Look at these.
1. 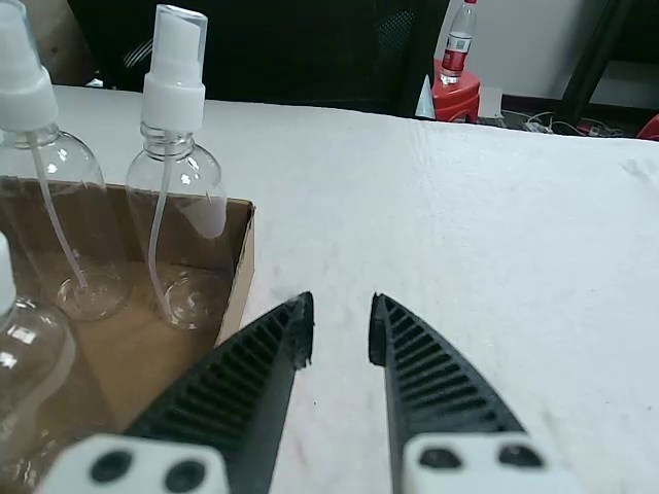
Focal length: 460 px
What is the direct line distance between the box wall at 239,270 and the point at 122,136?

Roughly 12.0in.

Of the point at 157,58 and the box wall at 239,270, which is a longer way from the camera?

The box wall at 239,270 sits farther back.

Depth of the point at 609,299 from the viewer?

Approximately 14.4in.

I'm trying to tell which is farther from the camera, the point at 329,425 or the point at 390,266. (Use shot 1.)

That would be the point at 390,266.

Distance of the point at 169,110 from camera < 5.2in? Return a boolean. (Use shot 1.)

false

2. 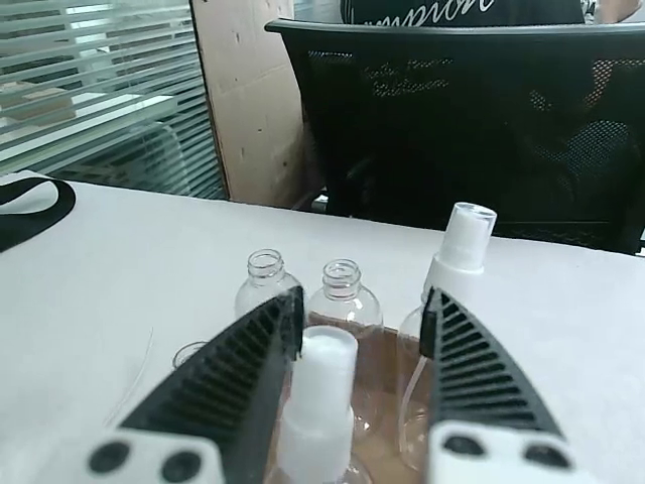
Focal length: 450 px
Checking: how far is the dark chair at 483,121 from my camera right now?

About 21.8in.

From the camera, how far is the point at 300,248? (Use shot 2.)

I'd estimate 19.6in.

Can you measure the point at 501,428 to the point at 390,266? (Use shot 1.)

11.3in or so.

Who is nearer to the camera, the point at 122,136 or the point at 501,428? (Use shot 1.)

The point at 501,428, it seems.

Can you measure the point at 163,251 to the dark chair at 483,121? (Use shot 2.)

About 16.0in apart.

